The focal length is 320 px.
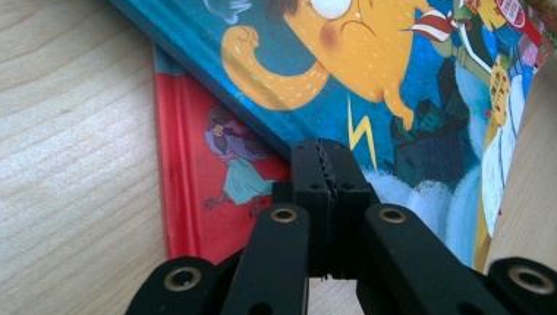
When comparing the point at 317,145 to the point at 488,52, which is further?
the point at 488,52

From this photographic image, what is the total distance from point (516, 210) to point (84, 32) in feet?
0.822

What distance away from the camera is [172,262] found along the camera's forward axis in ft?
0.208

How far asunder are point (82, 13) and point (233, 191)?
0.085 metres

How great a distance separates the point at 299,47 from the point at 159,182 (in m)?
0.073

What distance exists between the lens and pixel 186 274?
0.061 m

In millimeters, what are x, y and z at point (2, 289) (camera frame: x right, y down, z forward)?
(-76, 36, 88)

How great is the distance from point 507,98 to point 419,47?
7.4cm

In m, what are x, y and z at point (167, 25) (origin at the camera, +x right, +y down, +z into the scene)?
(-0.038, -0.045, 0.110)

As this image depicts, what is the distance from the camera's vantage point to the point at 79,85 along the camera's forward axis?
0.110 metres

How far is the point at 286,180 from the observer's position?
0.105 meters

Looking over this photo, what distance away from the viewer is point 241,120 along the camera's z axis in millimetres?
116

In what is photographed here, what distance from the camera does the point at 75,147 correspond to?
0.104 meters

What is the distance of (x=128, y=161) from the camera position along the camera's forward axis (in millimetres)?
110

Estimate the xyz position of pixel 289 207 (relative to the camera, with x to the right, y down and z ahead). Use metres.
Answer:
(0.003, 0.012, 0.077)

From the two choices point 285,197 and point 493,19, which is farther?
point 493,19

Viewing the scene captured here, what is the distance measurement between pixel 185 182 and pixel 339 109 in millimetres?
65

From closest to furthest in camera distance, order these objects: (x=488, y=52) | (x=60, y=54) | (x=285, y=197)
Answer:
1. (x=285, y=197)
2. (x=60, y=54)
3. (x=488, y=52)

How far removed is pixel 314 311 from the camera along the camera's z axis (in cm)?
12.3

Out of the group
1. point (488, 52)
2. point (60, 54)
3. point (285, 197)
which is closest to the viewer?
point (285, 197)

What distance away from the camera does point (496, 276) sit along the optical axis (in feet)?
0.184

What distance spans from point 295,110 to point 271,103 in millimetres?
10

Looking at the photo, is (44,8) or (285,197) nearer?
(285,197)
